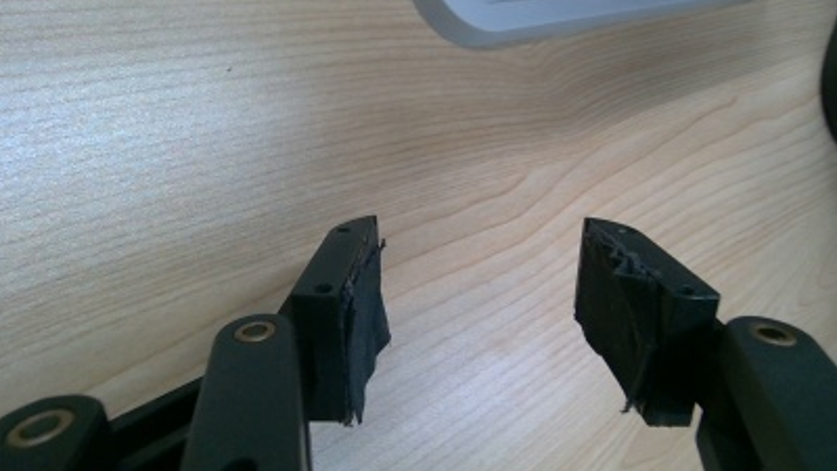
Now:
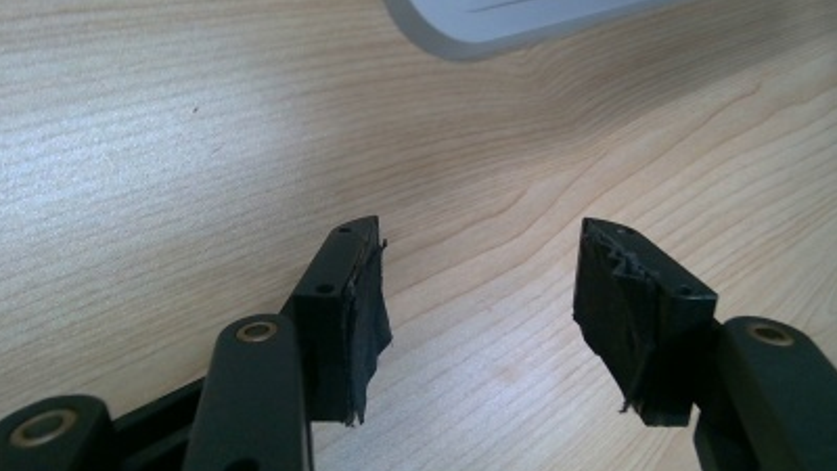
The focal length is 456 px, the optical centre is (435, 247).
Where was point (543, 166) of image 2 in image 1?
[542, 154]
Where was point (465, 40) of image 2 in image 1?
[481, 28]
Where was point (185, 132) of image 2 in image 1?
[218, 90]
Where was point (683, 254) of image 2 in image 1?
[663, 247]
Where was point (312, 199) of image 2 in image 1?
[332, 165]
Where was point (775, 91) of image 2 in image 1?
[749, 105]
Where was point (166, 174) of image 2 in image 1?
[198, 128]
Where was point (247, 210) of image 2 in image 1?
[272, 169]
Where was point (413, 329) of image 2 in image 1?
[419, 296]
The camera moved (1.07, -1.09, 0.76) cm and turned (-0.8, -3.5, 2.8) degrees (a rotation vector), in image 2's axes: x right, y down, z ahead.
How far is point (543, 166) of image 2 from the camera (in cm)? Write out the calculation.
Same point in image 1: (542, 154)
Lens distortion: small
Corrected for the turn = (542, 154) rotated by (0.8, 3.5, -2.8) degrees = (567, 140)
Shift in y = 140 − 166 = -26 px
Pixels from centre = 140 − 247 = -107 px
Depth = (focal length × move down − pixels from centre × move ahead) ÷ shift = (456 × (-1.09) − (-107) × 0.76) ÷ (-26) = (-497.04 − (-81.32)) ÷ (-26) = -415.72 ÷ (-26) = 16.0 cm
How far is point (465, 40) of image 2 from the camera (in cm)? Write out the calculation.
Same point in image 1: (481, 28)
Lens distortion: small
Corrected for the turn = (481, 28) rotated by (0.8, 3.5, -2.8) degrees = (499, 16)
Shift in x = 499 − 465 = 34 px
Pixels from centre = 499 − 435 = 64 px
Depth = (focal length × move right − pixels from centre × move ahead) ÷ shift = (456 × 1.07 − 64 × 0.76) ÷ 34 = (487.92 − 48.64) ÷ 34 = 439.28 ÷ 34 = 12.9 cm
